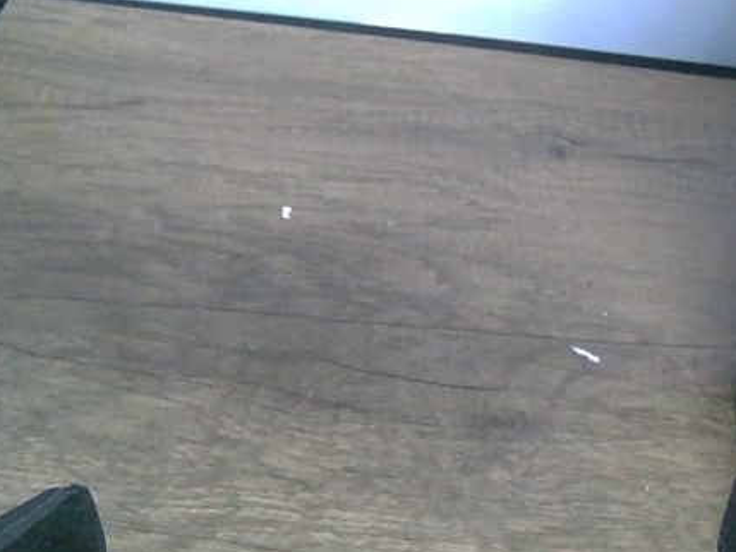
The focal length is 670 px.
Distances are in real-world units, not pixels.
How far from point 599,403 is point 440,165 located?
171mm

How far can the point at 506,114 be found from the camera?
440 mm

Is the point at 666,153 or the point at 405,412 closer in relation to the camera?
the point at 405,412

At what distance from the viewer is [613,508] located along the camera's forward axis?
304 millimetres

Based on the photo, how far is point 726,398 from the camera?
1.103 feet

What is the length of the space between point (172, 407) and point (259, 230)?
10.9cm

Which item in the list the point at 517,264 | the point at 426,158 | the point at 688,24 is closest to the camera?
the point at 517,264

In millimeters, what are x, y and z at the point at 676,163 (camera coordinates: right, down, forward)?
(201, -73, 425)

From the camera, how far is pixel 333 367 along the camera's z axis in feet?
1.10

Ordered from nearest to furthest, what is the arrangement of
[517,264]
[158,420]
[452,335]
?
[158,420] < [452,335] < [517,264]

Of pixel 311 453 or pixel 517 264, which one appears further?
pixel 517 264

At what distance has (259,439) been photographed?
12.41 inches

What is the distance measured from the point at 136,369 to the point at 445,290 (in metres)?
0.16

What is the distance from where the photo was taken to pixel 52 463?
30.5cm

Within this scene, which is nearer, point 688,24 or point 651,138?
point 651,138

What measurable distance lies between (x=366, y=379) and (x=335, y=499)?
6.0cm

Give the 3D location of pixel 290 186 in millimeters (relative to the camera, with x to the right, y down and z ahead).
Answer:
(-45, -53, 398)

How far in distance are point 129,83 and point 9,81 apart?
7.3 cm

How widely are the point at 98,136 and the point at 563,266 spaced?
286mm

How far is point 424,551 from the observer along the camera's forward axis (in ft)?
0.95

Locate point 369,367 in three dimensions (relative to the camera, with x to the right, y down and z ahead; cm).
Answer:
(0.1, 4.6, 33.7)

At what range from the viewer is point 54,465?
0.30 meters

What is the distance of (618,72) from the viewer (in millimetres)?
469
